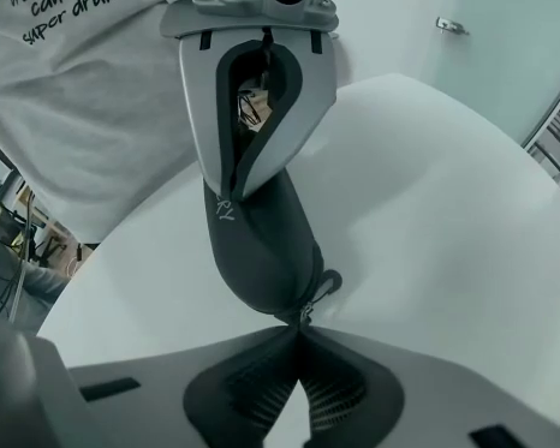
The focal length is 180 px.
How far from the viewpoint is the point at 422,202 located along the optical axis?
0.154 m

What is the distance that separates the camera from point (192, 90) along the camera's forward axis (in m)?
0.086

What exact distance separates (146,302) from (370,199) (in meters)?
0.242

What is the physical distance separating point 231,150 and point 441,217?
19.6cm

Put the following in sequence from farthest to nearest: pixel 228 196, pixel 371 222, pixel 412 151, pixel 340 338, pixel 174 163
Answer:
1. pixel 174 163
2. pixel 412 151
3. pixel 371 222
4. pixel 228 196
5. pixel 340 338

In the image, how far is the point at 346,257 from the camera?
0.468 feet

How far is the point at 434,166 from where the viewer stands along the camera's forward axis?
174 millimetres

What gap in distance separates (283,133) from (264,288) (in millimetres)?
88

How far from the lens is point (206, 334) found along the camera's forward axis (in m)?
0.128

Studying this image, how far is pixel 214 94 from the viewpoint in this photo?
8.8 centimetres

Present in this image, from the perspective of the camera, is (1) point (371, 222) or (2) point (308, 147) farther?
(2) point (308, 147)

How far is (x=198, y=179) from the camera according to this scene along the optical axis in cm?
21.4

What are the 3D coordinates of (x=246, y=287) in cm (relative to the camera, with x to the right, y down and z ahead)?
(-2.0, 3.7, 10.3)

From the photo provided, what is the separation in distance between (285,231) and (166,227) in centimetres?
15.3

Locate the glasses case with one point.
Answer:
(263, 251)

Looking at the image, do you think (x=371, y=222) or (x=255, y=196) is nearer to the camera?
(x=255, y=196)

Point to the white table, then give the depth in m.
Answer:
(452, 209), 0.144 m

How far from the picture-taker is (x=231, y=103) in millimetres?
92

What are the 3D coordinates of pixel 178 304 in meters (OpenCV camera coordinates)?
(-0.092, 0.070, 0.144)
